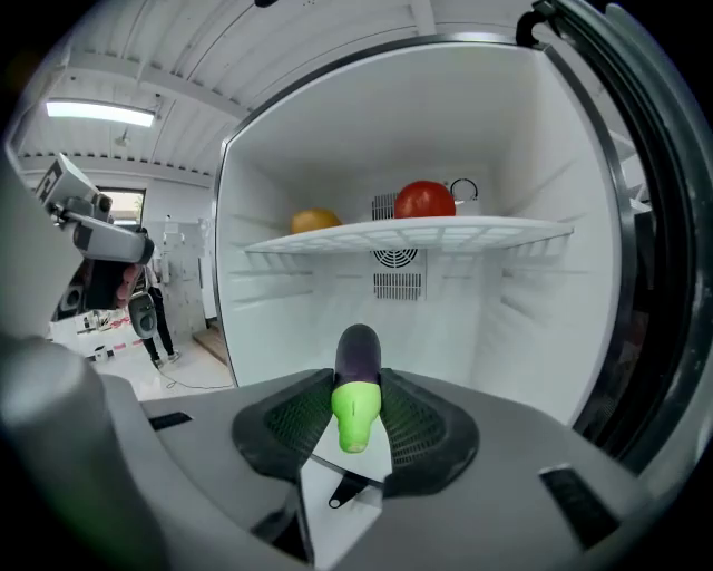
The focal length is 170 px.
Find the distance between the red fruit and the camera. Answer in inches.
6.6 inches

what is distance of the shelf @ (490, 233) to the camera
Answer in inches.
4.8 inches

distance from the orange fruit @ (316, 222) to the spot at pixel (244, 187)? Answer in inches.
4.8 inches

Between the spot at pixel (326, 139) and the spot at pixel (458, 195), what's the distance? Answer in inches.
8.8 inches

